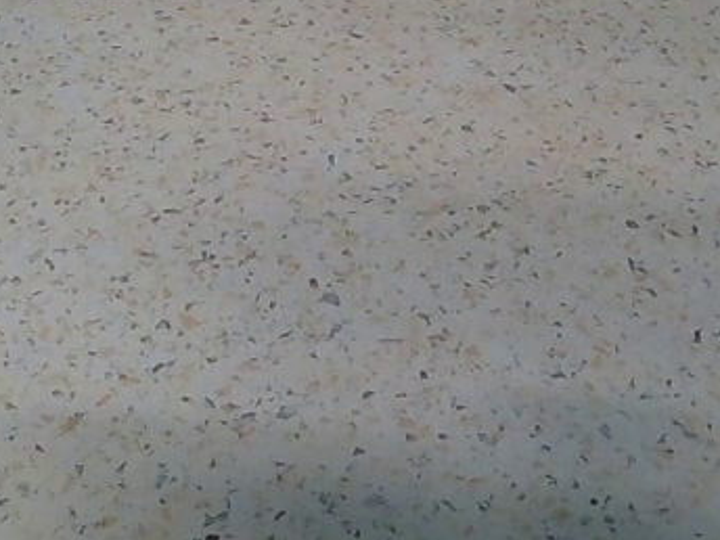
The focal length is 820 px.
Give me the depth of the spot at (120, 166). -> 24.3 cm from the camera.
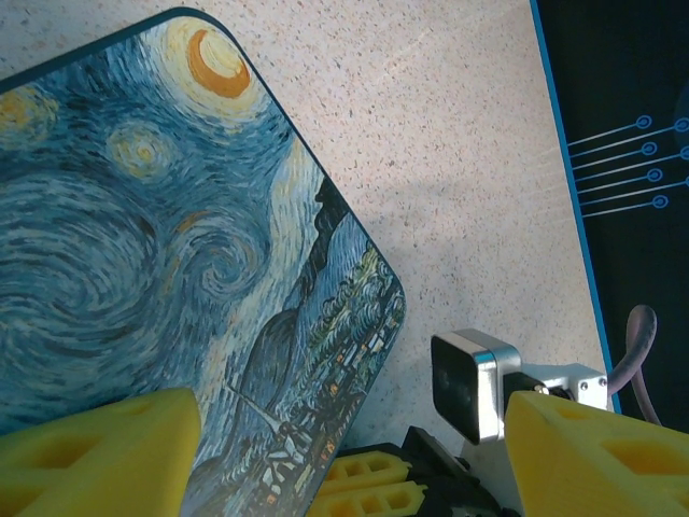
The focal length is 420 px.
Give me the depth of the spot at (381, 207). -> 28.4 cm from the camera.
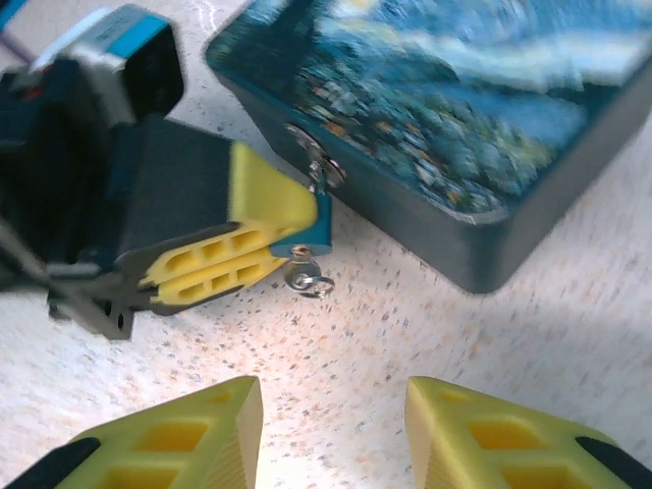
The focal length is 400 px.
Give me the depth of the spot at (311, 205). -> 15.2 cm from the camera.
